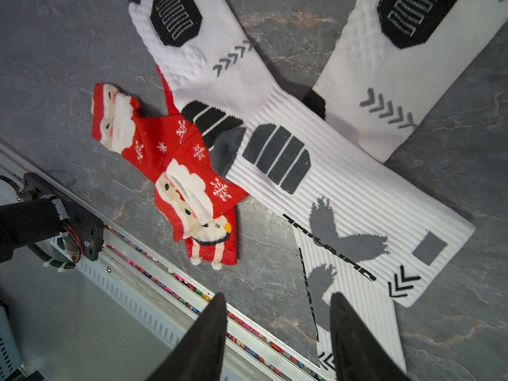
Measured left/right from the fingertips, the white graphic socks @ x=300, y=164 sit 0.7 inches right.
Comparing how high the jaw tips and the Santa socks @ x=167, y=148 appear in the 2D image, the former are lower.
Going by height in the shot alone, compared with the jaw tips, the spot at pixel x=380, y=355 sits lower.
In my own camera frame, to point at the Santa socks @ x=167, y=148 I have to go up.
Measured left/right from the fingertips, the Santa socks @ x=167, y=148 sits 5.1 inches left.
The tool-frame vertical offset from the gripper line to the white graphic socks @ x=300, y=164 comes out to 0.9 inches up.
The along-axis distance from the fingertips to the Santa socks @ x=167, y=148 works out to 7.1 inches.
